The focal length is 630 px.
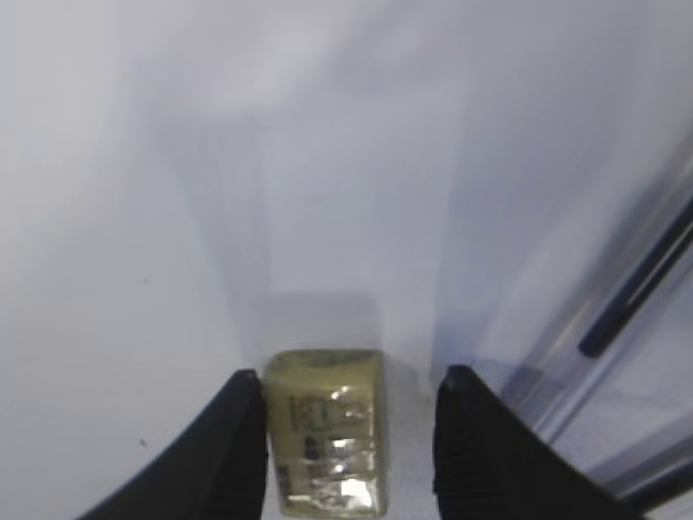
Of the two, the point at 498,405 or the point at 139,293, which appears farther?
the point at 139,293

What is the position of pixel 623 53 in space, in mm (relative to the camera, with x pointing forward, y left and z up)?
(99, -44, 33)

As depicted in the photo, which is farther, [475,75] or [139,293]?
[139,293]

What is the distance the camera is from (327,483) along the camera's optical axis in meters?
0.123

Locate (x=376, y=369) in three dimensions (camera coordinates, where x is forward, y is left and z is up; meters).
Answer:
(0.120, -0.006, -0.021)

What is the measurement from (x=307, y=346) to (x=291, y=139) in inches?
1.66

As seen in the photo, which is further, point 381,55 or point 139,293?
point 139,293

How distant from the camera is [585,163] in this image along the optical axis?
106 millimetres

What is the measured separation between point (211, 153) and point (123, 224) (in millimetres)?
24

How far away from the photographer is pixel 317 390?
119 mm

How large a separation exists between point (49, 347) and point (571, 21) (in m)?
0.120

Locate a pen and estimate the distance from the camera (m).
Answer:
(664,261), 0.111 m

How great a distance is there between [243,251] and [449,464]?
0.054 metres

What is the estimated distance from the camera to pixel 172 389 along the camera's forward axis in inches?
5.38

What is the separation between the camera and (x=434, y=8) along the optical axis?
0.101 meters

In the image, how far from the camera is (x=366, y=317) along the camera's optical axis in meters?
0.124

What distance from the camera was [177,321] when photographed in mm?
130

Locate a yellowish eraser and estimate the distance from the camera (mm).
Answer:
(325,435), 120 mm

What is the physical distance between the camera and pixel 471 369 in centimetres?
12.3
